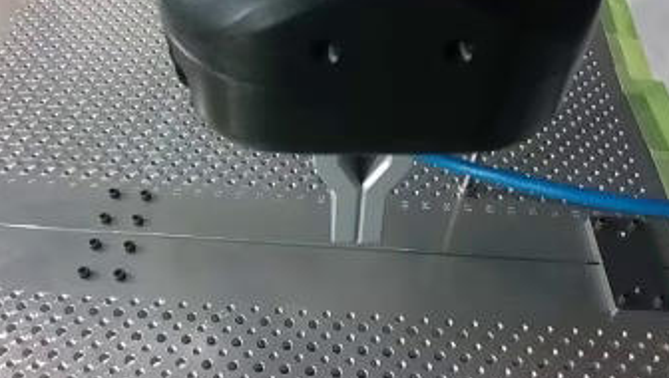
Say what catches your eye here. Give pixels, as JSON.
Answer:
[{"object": "cable", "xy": [560, 191]}]

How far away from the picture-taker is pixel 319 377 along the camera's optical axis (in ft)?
1.511

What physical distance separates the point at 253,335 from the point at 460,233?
211 mm

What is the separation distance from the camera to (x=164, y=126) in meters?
0.635

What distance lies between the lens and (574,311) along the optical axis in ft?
1.677

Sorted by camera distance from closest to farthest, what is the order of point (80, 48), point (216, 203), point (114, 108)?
point (216, 203) → point (114, 108) → point (80, 48)

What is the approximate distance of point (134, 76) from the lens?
68.7 cm

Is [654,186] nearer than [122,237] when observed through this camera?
No

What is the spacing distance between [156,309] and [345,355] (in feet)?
0.522

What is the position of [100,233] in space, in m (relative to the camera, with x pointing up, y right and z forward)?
(-0.040, -0.211, 0.538)

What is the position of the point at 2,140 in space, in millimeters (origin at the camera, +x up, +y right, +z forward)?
(50, -339, 611)

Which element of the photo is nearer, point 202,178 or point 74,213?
point 74,213

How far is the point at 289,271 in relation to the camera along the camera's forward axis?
20.56 inches

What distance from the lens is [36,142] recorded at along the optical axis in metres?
0.610

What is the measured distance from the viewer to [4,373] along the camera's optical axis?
17.68 inches

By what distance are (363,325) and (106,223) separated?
0.251m

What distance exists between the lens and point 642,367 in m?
0.482

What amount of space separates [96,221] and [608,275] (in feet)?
1.495
